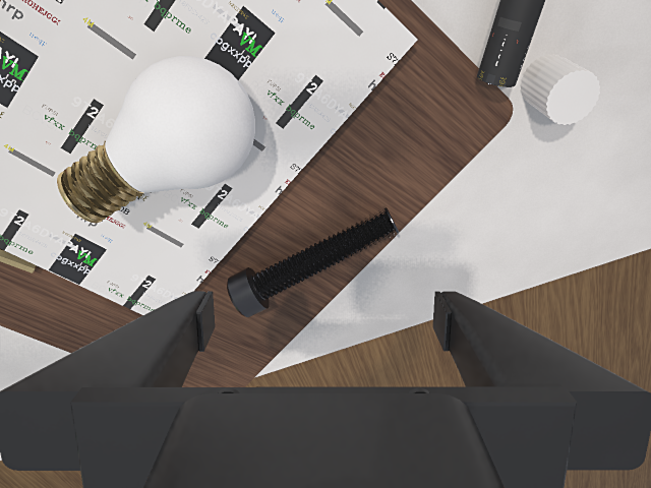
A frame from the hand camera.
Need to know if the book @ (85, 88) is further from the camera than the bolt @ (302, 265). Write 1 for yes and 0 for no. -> 0
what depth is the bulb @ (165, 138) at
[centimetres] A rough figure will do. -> 19 cm
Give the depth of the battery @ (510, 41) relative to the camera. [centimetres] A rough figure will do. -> 24 cm
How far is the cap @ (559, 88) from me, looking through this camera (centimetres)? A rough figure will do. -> 24 cm
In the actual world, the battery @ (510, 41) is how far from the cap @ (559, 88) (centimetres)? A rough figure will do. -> 3 cm
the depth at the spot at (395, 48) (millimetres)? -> 238 mm
